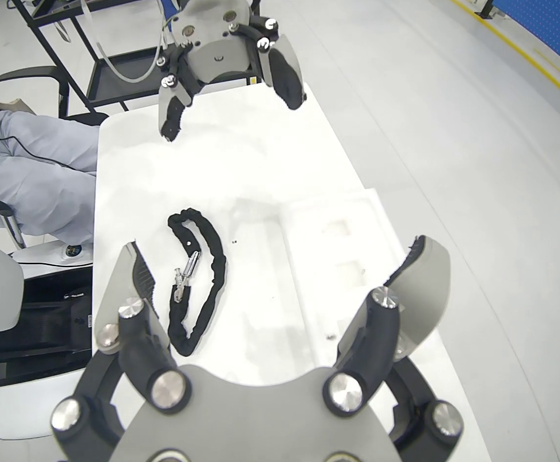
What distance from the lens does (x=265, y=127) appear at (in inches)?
23.74

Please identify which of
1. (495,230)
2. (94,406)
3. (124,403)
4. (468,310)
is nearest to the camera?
(94,406)

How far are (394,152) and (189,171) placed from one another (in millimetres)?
1229

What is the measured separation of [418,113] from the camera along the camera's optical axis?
4.929 feet

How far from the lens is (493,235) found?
1.162 meters

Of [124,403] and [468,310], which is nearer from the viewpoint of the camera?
[124,403]

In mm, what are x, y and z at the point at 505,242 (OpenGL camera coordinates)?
(1112, -57, -1150)

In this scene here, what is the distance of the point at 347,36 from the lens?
1858 millimetres

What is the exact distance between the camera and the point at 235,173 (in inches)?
21.36

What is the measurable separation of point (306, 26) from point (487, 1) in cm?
192.1

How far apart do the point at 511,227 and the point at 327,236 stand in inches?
52.03

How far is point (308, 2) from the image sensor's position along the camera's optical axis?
2115 millimetres

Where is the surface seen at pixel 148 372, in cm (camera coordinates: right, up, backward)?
(-3.7, -4.0, -6.3)

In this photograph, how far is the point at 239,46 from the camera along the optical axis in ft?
0.651

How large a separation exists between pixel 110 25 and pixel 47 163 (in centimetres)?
231.2

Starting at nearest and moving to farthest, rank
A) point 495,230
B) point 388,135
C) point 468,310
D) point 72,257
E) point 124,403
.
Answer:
point 124,403
point 72,257
point 468,310
point 495,230
point 388,135

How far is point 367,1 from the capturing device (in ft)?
7.114

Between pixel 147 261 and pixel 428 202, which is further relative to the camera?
pixel 428 202

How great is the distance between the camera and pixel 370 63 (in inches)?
67.41

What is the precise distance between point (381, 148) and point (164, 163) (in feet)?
4.012

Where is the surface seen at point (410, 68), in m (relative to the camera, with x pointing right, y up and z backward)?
(0.970, 1.208, -1.714)

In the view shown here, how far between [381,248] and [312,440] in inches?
16.99
